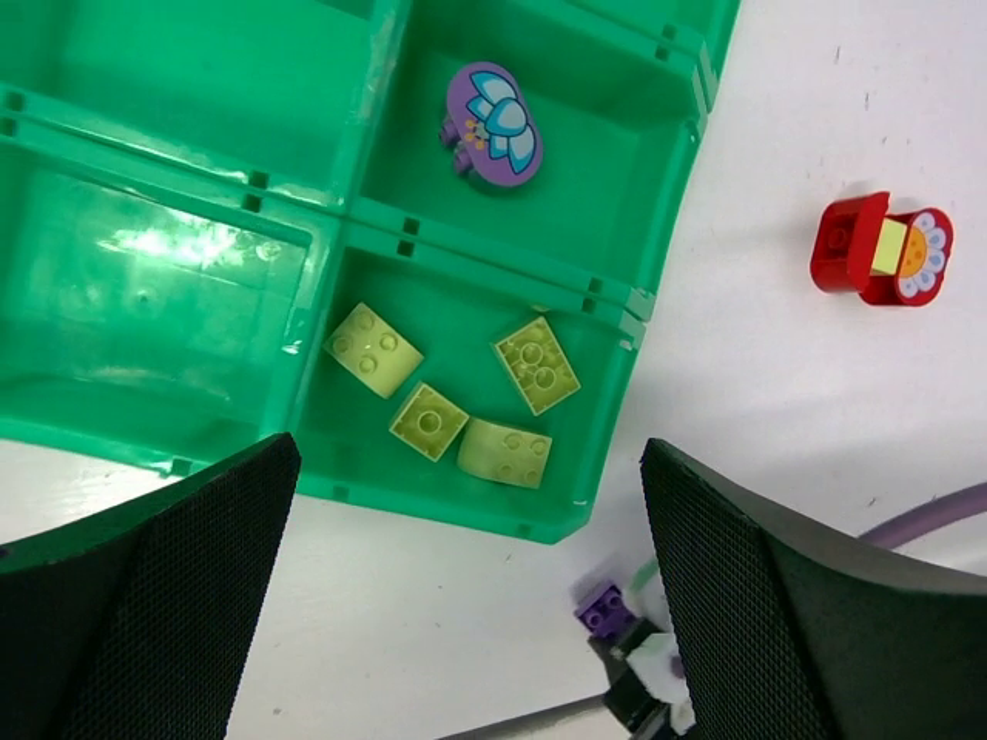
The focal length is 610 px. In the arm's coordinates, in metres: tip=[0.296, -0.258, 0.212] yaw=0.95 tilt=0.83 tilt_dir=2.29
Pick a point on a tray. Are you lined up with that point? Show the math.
Tray: pixel (332, 210)
Where the gripper would land, going straight down: (401, 380)
Gap right in the image ≈ -0.034 m
Gap up in the image ≈ 0.077 m
Image right, in the arm's axes = (cos(yaw), sin(yaw)) = (cos(0.95), sin(0.95)) = (0.582, 0.813)
Image up, in the arm's axes = (-sin(yaw), cos(yaw)) = (-0.813, 0.582)
Move = gap right * image right + gap up * image up = -0.034 * (0.582, 0.813) + 0.077 * (-0.813, 0.582) = (-0.082, 0.017) m
Target = tip + move = (0.296, -0.258) + (-0.082, 0.017) = (0.214, -0.241) m
Distance to move = sqrt((-0.082)^2 + 0.017^2) = 0.084 m
Lined up (within 0.02 m)? 0.084 >= 0.02, so no
